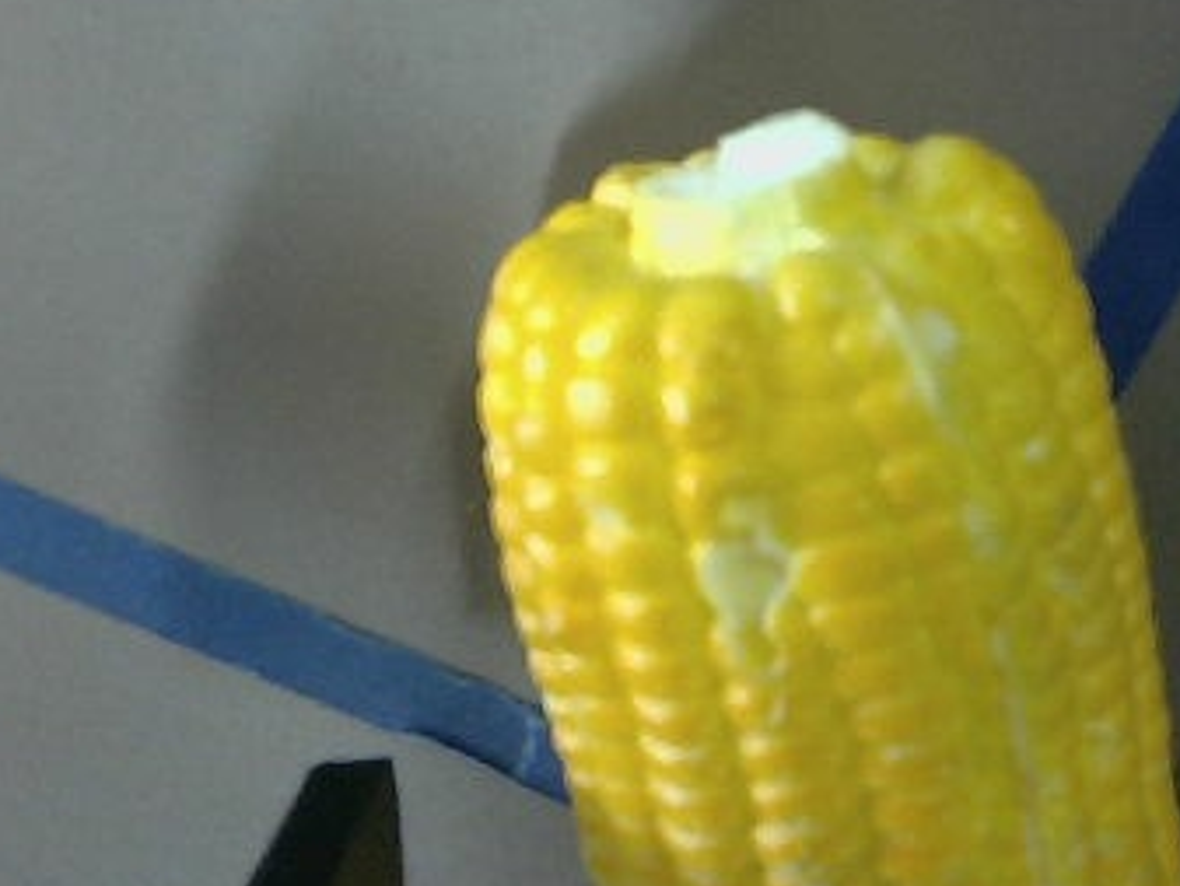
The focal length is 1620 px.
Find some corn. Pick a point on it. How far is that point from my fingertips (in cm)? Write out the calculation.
Where the fingertips would meet: pixel (881, 788), depth ≈ 16.0 cm
Corn: pixel (810, 499), depth ≈ 11.9 cm
Forward = object depth - fingertip depth = 11.9 - 16.0 = -4.1 cm
Right of the fingertips ≈ -0.8 cm
Down from the fingertips ≈ -3.6 cm
Straight-line distance = √(forward² + right² + down²) = √((-4.1)² + (-0.8)² + (-3.6)²) = 5.5 cm
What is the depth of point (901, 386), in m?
0.12
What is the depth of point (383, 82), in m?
0.15
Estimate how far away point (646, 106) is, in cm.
15.3
